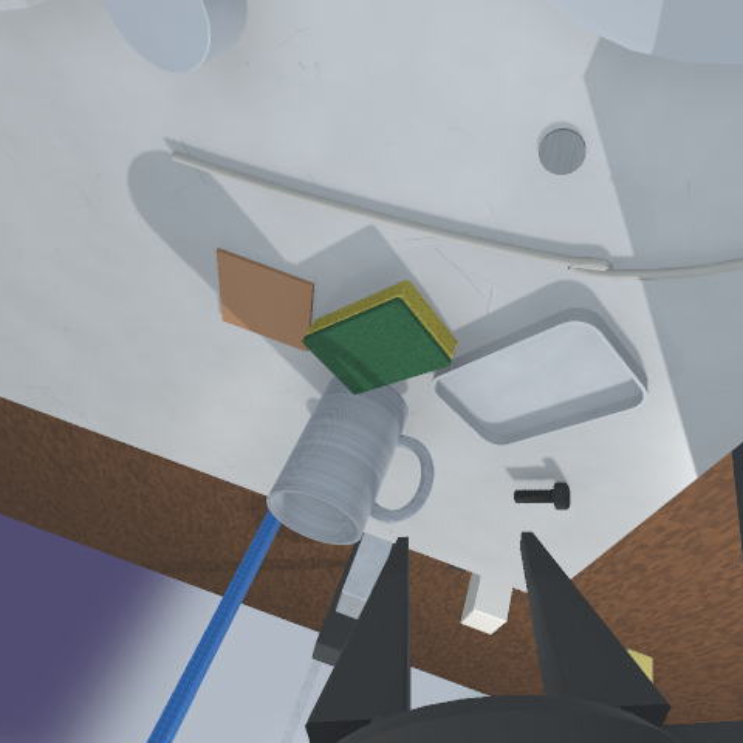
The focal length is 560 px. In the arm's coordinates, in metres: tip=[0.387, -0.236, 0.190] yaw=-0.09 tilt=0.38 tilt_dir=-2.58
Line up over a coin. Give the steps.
Coin: pixel (562, 150)
Going straight down, the gripper lands at: (559, 164)
Gap right in the picture ≈ 0.000 m
Gap up in the picture ≈ 0.007 m
Picture right, in the arm's axes = (cos(yaw), sin(yaw)) = (cos(-0.09), sin(-0.09)) = (0.996, -0.090)
Picture up, in the arm's axes = (-sin(yaw), cos(yaw)) = (0.090, 0.996)
Move = gap right · picture right + gap up · picture up = 0.000 · (0.996, -0.090) + 0.007 · (0.090, 0.996) = (0.001, 0.007) m
New position = tip + move = (0.387, -0.236) + (0.001, 0.007) = (0.388, -0.229) m
Length of the move = √(0.001² + 0.007²) = 0.007 m
Lined up before the move (within 0.02 m)? 0.007 < 0.02, so yes
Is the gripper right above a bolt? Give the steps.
Bolt: pixel (547, 496)
Going straight down, the gripper lands at: (559, 164)
Gap right in the picture ≈ 0.036 m (as if seen from straight overhead; perspective puts the point's pixel left of the landing spot)
Gap up in the picture ≈ -0.282 m
Picture right, in the arm's axes = (cos(yaw), sin(yaw)) = (cos(-0.09), sin(-0.09)) = (0.996, -0.090)
Picture up, in the arm's axes = (-sin(yaw), cos(yaw)) = (0.090, 0.996)
Move = gap right · picture right + gap up · picture up = 0.036 · (0.996, -0.090) + (-0.282) · (0.090, 0.996) = (0.010, -0.284) m
New position = tip + move = (0.387, -0.236) + (0.010, -0.284) = (0.397, -0.520) m
Length of the move = √(0.010² + (-0.284)²) = 0.284 m
Lined up (within 0.02 m)? 0.284 ≥ 0.02, so no
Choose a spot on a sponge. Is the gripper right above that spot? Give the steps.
Sponge: pixel (381, 339)
Going straight down, the gripper lands at: (559, 164)
Gap right in the picture ≈ -0.094 m
Gap up in the picture ≈ -0.123 m
Picture right, in the arm's axes = (cos(yaw), sin(yaw)) = (cos(-0.09), sin(-0.09)) = (0.996, -0.090)
Picture up, in the arm's axes = (-sin(yaw), cos(yaw)) = (0.090, 0.996)
Move = gap right · picture right + gap up · picture up = -0.094 · (0.996, -0.090) + (-0.123) · (0.090, 0.996) = (-0.105, -0.114) m
New position = tip + move = (0.387, -0.236) + (-0.105, -0.114) = (0.282, -0.350) m
Length of the move = √((-0.105)² + (-0.114)²) = 0.155 m
Lined up (within 0.02 m)? 0.155 ≥ 0.02, so no
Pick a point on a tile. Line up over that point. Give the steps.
Tile: pixel (265, 299)
Going straight down, the gripper lands at: (559, 164)
Gap right in the picture ≈ -0.190 m
Gap up in the picture ≈ -0.127 m
Picture right, in the arm's axes = (cos(yaw), sin(yaw)) = (cos(-0.09), sin(-0.09)) = (0.996, -0.090)
Picture up, in the arm's axes = (-sin(yaw), cos(yaw)) = (0.090, 0.996)
Move = gap right · picture right + gap up · picture up = -0.190 · (0.996, -0.090) + (-0.127) · (0.090, 0.996) = (-0.201, -0.109) m
New position = tip + move = (0.387, -0.236) + (-0.201, -0.109) = (0.186, -0.345) m
Length of the move = √((-0.201)² + (-0.109)²) = 0.229 m
Lined up before the move (within 0.02 m)? 0.229 ≥ 0.02, so no
